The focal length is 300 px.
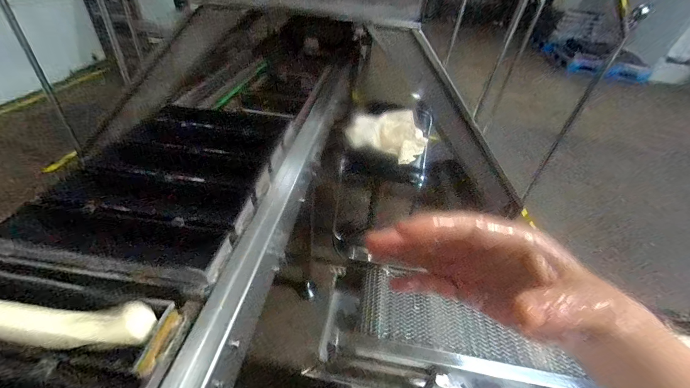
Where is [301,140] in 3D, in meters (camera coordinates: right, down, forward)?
(-0.129, -0.161, 0.908)

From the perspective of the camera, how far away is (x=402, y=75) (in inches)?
51.59

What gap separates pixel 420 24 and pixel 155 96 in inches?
48.33

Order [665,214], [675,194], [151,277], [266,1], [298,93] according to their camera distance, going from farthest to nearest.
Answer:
[298,93] → [266,1] → [665,214] → [675,194] → [151,277]

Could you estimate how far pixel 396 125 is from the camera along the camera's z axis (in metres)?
1.29

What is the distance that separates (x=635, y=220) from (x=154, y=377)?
103.7 cm

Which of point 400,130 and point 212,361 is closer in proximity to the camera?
point 212,361

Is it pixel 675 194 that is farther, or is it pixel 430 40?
pixel 430 40

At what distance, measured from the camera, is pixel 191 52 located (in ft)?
4.35

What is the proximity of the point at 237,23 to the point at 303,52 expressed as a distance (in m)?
0.31

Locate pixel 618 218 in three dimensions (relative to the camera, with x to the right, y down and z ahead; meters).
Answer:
(0.685, 0.062, 0.757)

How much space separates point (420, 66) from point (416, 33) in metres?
0.13

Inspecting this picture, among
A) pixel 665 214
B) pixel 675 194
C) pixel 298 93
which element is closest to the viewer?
pixel 675 194

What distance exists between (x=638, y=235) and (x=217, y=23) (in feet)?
5.34

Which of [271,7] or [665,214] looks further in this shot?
[271,7]

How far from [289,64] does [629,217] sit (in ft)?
4.56

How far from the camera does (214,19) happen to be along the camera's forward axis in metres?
1.27

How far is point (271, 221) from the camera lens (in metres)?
0.66

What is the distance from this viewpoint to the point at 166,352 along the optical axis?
16.05 inches

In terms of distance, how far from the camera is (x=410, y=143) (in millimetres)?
1217

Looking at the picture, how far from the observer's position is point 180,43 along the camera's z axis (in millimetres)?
1323

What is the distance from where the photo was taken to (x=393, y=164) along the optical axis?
125.1 cm

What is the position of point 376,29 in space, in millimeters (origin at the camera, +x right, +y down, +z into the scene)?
(129, -687, 1260)
